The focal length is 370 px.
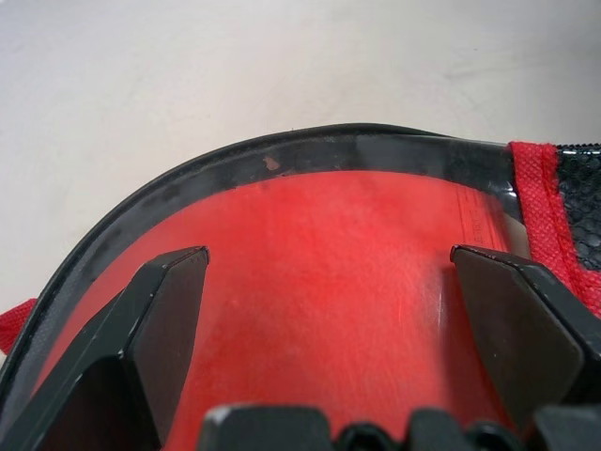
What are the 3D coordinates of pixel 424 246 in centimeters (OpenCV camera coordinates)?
(3.7, 0.5, 11.2)

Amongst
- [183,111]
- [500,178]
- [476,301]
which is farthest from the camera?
[183,111]

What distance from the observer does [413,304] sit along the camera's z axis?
0.103m

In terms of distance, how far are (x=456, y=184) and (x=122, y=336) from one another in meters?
0.105

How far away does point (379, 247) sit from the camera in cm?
11.4

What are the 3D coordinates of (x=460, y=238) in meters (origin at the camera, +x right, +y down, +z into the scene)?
(0.048, 0.003, 0.111)

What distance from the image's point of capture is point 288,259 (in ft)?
0.383

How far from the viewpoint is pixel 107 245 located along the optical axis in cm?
12.9

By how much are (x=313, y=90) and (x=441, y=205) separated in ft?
0.314

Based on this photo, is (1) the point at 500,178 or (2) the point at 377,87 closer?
(1) the point at 500,178

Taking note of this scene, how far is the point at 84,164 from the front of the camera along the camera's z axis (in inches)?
7.03

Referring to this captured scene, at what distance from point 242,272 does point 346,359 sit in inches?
1.62

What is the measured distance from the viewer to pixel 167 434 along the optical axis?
71mm

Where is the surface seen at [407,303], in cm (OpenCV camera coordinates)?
(2.9, 2.1, 10.3)

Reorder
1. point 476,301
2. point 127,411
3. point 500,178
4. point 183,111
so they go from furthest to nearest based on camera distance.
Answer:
point 183,111 > point 500,178 > point 476,301 > point 127,411

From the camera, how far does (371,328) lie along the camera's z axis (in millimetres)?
101

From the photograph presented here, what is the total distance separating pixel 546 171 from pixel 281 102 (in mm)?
118

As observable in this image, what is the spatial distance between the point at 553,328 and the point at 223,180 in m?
0.110

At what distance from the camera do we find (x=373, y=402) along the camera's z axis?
9.2 centimetres

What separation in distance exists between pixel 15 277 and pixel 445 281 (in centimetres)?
16.1

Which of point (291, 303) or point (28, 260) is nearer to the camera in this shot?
point (291, 303)

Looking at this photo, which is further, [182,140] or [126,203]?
[182,140]

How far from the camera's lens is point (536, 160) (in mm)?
112
